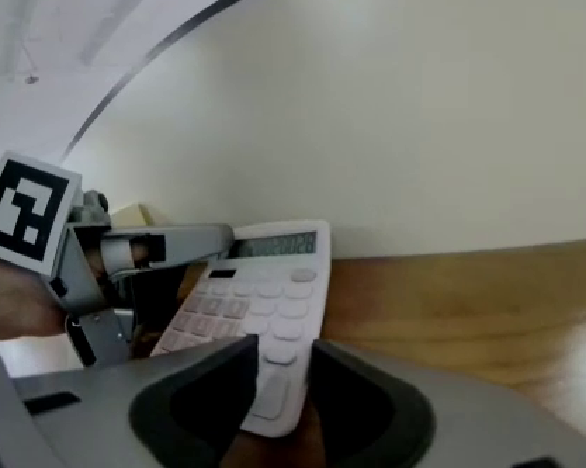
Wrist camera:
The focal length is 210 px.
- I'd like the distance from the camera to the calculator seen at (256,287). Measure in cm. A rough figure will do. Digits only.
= 14
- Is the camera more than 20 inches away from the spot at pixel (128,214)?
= no
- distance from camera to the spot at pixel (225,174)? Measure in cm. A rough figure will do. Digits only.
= 20
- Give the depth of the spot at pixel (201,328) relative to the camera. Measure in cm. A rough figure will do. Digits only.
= 13
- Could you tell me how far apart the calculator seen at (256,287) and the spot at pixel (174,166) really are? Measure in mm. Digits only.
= 179
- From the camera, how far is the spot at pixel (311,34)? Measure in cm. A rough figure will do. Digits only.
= 12
